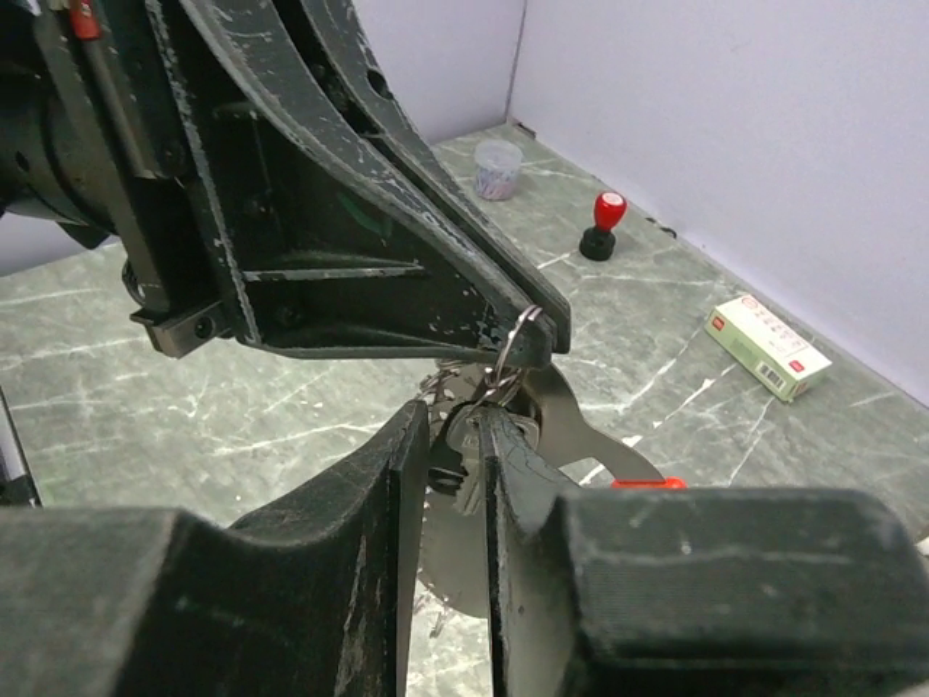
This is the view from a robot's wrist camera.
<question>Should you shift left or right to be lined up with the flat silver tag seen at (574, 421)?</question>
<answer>right</answer>
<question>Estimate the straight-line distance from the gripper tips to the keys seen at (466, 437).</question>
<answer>1.0 centimeters</answer>
